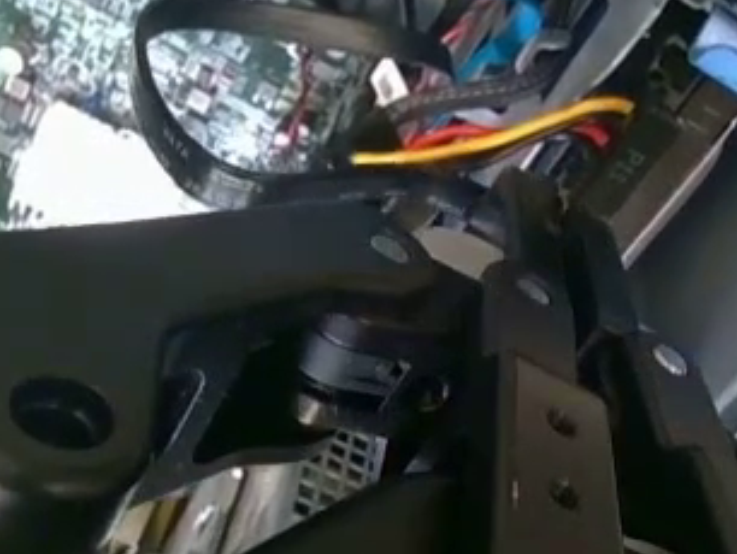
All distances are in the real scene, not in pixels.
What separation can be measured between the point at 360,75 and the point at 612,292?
188 mm

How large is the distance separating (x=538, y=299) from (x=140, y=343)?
2.18 inches

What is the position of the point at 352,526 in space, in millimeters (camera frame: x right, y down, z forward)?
(-1, 20, 79)

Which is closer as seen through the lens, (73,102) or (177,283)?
(177,283)

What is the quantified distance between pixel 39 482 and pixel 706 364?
0.18m

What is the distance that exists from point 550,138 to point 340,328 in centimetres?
7.9

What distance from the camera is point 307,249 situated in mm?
105

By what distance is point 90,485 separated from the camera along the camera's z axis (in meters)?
0.07

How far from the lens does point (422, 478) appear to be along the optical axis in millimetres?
88

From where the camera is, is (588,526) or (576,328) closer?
(588,526)

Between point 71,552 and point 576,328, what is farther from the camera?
point 576,328

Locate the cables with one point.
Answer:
(502, 136)

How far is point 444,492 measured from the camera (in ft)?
0.28

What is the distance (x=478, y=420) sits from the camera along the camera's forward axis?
92mm

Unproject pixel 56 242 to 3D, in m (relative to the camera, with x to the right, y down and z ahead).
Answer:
(-0.027, -0.003, 0.089)

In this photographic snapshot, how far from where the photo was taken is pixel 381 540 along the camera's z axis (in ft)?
0.26

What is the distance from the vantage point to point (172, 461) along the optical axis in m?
0.10

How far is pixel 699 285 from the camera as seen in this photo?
0.771ft
